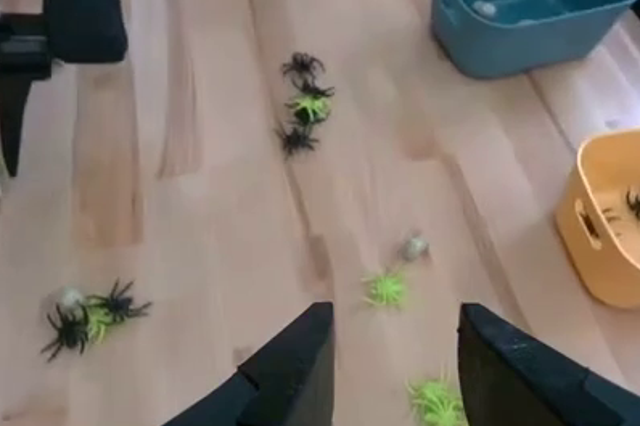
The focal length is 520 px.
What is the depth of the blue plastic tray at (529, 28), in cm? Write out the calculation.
Real size ~ 14.2 cm
Edge pixels: (431, 18), (616, 18)
Apparent size = 616 - 431 = 185 px
Distance from the camera = focal length * real size / apparent size = 520 * 14.2 / 185 = 39.9 cm
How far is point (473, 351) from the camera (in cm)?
9.4
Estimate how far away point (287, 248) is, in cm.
33.1
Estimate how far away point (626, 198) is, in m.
0.365
